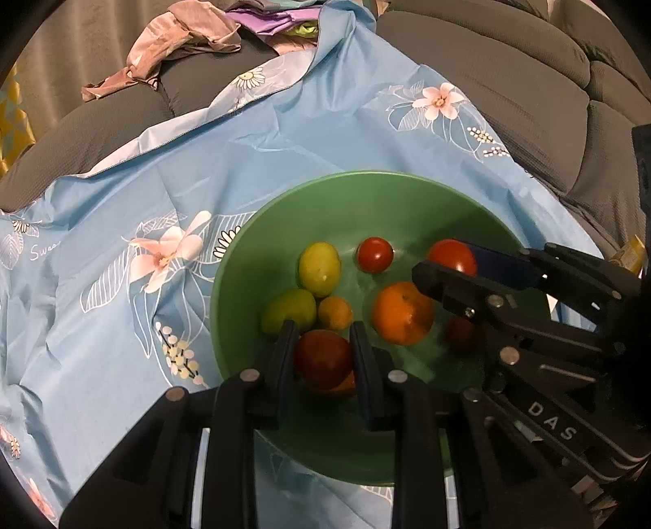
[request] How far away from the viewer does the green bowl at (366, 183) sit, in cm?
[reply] 19 cm
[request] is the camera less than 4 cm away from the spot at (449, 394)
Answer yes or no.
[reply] no
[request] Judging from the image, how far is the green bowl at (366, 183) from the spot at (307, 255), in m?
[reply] 0.08 m
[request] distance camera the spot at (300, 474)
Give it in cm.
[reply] 12 cm
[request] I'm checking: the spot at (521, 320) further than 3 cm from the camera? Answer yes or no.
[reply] yes
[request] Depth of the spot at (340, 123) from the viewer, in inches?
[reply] 17 in
